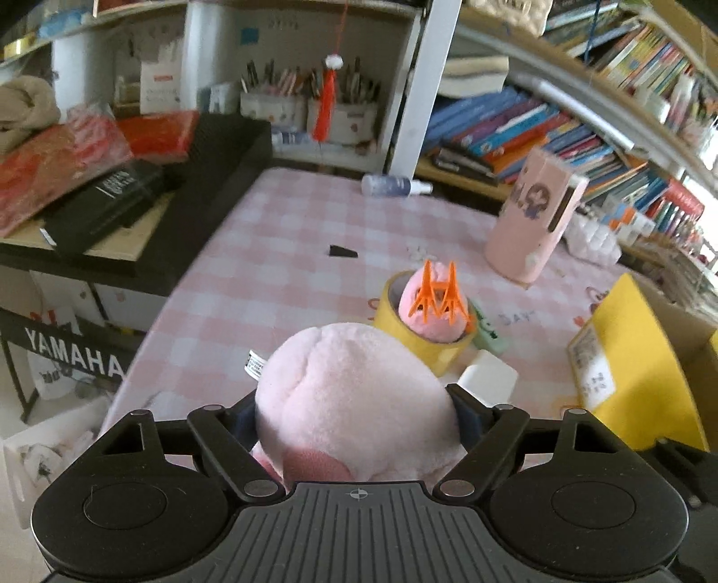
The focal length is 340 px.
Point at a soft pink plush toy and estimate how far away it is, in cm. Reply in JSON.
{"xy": [350, 407], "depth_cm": 10.2}
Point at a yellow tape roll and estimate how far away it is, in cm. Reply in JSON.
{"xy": [437, 355], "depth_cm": 24.7}
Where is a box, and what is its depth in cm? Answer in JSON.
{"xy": [644, 361], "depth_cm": 20.4}
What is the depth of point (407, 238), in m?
0.416
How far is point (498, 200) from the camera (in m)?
0.562
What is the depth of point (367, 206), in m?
0.457
